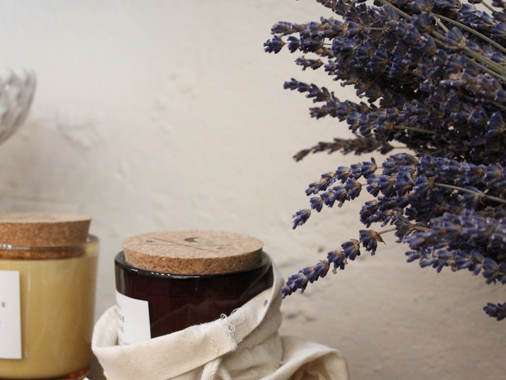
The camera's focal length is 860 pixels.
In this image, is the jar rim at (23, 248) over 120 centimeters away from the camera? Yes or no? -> No
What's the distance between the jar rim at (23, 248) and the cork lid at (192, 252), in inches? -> Roughly 4.3 inches in a straight line.
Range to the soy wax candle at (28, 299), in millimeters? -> Somewhere near 500 millimeters.
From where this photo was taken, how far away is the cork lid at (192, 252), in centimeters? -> Looks like 44.8 centimeters.
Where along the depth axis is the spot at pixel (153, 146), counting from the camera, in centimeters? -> About 61.5 centimeters from the camera.
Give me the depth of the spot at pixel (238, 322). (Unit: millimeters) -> 435 millimeters.
